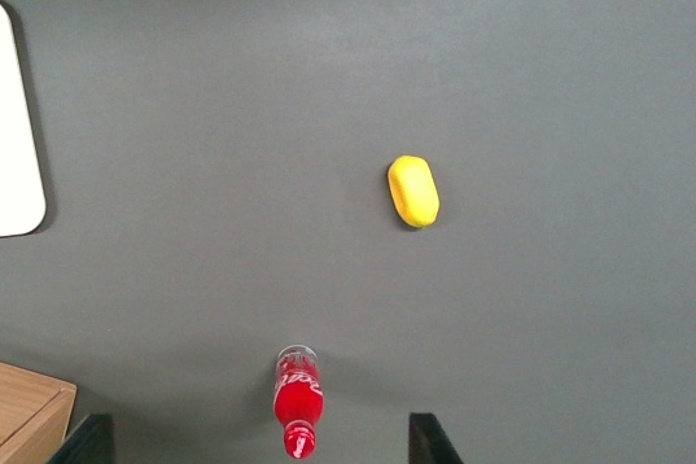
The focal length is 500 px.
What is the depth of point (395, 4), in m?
0.561
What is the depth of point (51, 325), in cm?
60.9
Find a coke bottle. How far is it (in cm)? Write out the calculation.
Location: (300, 401)
Edge pixels: (274, 401), (322, 401)
Span in pixels = 322 - 274 = 48 px
Actual span: about 4.9 cm
Distance from the camera = focal length * actual span / span in pixels = 500 * 4.9 / 48 = 51.0 cm
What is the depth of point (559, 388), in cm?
63.7
